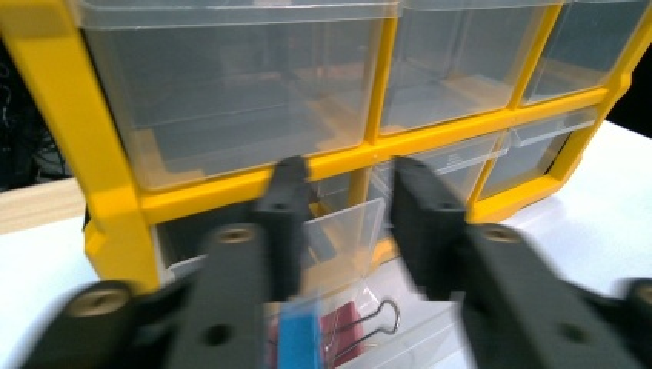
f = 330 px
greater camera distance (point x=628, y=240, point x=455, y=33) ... point x=628, y=240
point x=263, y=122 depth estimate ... 152mm
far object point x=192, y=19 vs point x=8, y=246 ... point x=8, y=246
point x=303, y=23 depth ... 133mm
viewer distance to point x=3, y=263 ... 253mm
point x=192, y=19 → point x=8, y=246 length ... 283mm
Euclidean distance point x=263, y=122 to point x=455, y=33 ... 111mm
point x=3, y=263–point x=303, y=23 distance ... 293mm
